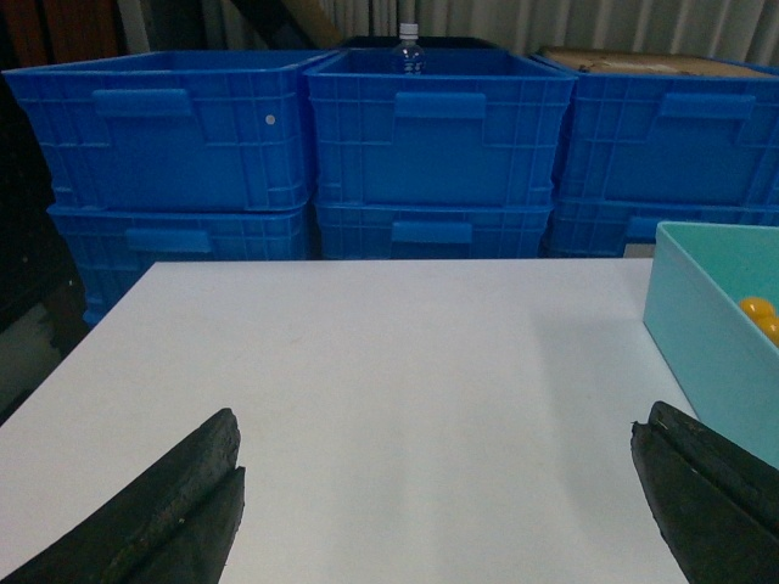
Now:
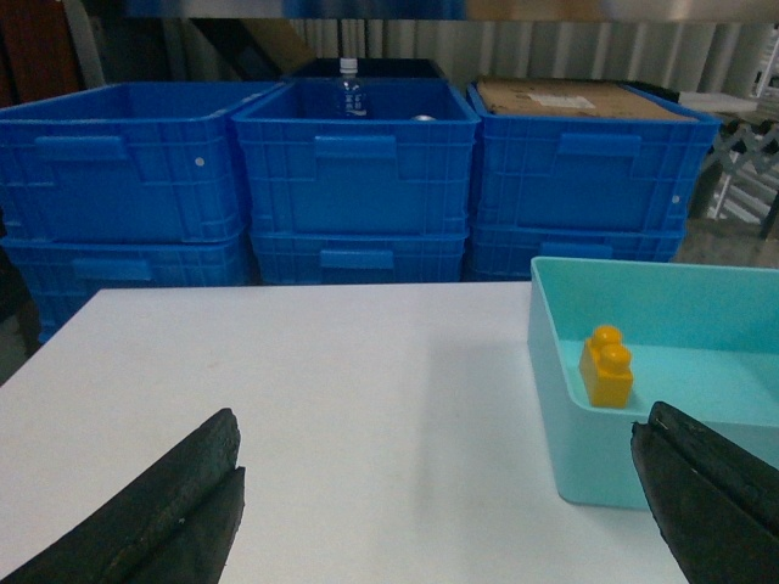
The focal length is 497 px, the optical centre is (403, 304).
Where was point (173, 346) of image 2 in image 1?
[245, 321]
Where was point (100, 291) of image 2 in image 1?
[156, 263]
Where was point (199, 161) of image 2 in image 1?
[269, 119]
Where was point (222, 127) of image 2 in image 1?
[293, 82]
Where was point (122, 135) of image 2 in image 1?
[187, 88]
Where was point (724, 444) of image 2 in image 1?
on the gripper
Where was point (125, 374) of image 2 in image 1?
[198, 350]
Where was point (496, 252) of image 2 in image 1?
[578, 227]
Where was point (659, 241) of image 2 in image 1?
[762, 216]
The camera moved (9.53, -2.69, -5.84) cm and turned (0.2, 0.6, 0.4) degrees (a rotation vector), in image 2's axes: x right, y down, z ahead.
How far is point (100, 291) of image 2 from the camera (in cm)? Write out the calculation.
In image 1: (156, 263)
Lens distortion: small
Corrected for the turn = (156, 263) rotated by (-0.2, -0.6, -0.4) degrees = (149, 266)
Parallax in x = 149 - 100 = 49 px
Pixels from centre = 149 - 403 = -254 px
Depth = (focal length * move right - pixels from centre * move ahead) / parallax = (497 * 9.53 - (-254) * (-5.84)) / 49 = (4736.41 - 1483.36) / 49 = 3253.05 / 49 = 66.4 cm
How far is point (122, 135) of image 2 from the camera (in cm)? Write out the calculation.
In image 1: (187, 88)
Lens distortion: small
Corrected for the turn = (187, 88) rotated by (-0.2, -0.6, -0.4) degrees = (180, 91)
Parallax in x = 180 - 122 = 58 px
Pixels from centre = 180 - 403 = -223 px
Depth = (focal length * move right - pixels from centre * move ahead) / parallax = (497 * 9.53 - (-223) * (-5.84)) / 58 = (4736.41 - 1302.32) / 58 = 3434.09 / 58 = 59.2 cm
